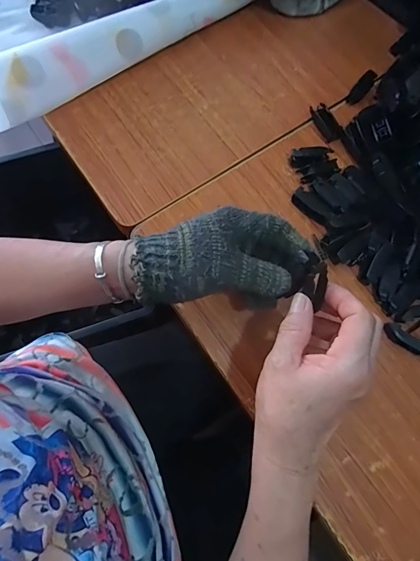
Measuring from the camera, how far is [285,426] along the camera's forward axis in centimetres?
24.5

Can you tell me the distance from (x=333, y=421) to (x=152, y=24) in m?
0.47

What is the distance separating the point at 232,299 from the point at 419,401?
0.21 metres

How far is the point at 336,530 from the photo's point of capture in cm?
32.9

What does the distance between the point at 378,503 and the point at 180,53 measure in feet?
1.82

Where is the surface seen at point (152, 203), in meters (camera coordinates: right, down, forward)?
(-0.065, -0.086, 0.408)

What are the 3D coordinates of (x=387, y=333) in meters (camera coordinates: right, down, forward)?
(0.186, 0.055, 0.380)

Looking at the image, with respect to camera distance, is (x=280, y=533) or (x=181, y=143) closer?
(x=280, y=533)

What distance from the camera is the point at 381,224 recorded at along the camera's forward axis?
0.40 meters

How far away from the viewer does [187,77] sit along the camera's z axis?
0.46 m

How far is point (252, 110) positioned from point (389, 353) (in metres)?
0.33

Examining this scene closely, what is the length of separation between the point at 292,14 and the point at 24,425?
0.58 metres

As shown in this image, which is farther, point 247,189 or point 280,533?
point 247,189

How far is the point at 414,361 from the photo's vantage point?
375mm

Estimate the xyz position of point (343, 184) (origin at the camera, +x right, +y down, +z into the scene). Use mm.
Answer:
(151, -108, 410)

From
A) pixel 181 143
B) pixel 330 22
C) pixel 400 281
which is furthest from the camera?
pixel 330 22

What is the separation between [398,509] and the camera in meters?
0.33

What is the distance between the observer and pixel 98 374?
16.96 inches

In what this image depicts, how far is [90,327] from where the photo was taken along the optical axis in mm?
657

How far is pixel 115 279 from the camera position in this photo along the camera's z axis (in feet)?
0.99

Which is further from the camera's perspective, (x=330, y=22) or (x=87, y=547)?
(x=330, y=22)

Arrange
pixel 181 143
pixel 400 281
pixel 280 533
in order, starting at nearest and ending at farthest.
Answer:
pixel 280 533 < pixel 400 281 < pixel 181 143

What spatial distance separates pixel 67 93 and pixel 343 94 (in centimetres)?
34.2
